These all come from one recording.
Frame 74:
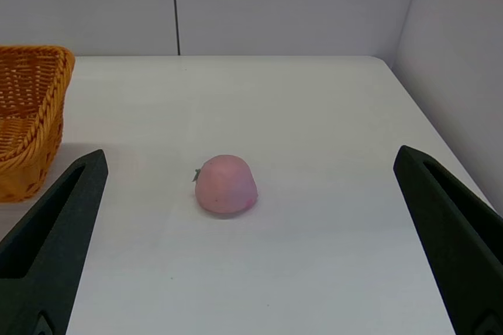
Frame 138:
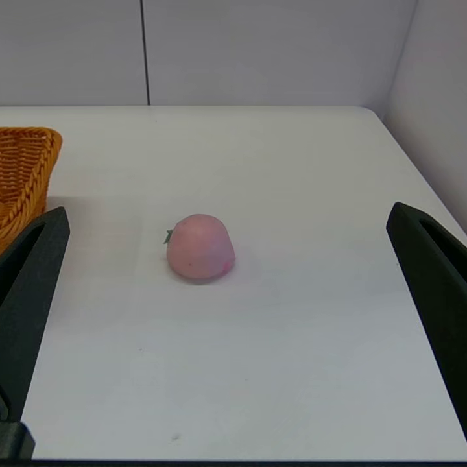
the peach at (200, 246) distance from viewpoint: 35.3 cm
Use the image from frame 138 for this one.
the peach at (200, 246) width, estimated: 6.0 cm
